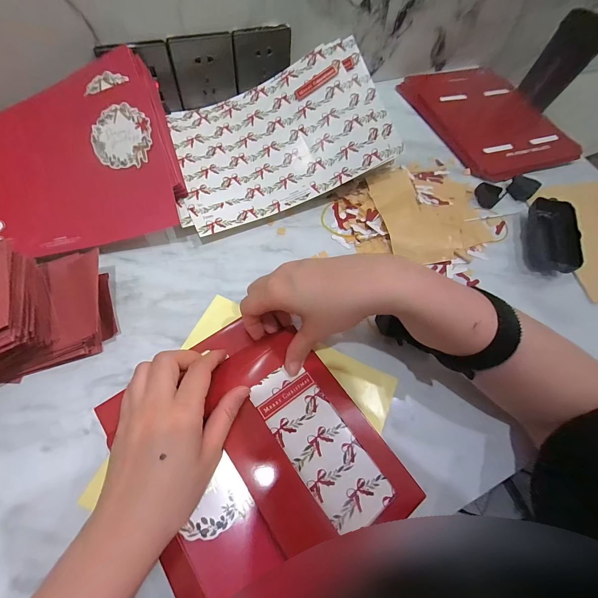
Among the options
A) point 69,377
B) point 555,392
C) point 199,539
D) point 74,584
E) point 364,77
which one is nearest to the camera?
point 74,584

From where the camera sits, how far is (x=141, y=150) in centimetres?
31.8

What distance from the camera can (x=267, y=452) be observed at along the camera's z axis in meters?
0.24

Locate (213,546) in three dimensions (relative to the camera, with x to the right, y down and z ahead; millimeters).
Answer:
(-64, 186, 208)

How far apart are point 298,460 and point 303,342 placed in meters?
0.10

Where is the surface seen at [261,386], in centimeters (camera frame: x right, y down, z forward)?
(-3.6, 8.2, 26.5)

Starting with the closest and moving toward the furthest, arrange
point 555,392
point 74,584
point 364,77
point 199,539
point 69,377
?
point 74,584 < point 199,539 < point 555,392 < point 69,377 < point 364,77

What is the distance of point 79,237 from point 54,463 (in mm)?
224

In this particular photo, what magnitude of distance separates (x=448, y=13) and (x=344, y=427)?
675mm

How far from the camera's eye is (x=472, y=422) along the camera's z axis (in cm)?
28.6

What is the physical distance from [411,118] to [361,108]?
0.18 meters

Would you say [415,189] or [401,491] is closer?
[401,491]

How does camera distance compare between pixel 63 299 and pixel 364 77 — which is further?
pixel 364 77

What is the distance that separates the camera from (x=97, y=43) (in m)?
0.34

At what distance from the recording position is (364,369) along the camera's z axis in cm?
29.5

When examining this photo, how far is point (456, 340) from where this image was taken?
22.0 cm

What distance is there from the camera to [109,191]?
321mm

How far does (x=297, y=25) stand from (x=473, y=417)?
0.54m

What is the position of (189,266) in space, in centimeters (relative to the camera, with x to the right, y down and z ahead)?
(-12.8, -3.7, 33.1)

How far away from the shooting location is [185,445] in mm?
196

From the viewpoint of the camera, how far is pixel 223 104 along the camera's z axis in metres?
0.40

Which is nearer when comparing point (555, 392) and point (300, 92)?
point (555, 392)

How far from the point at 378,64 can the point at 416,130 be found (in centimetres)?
14.5
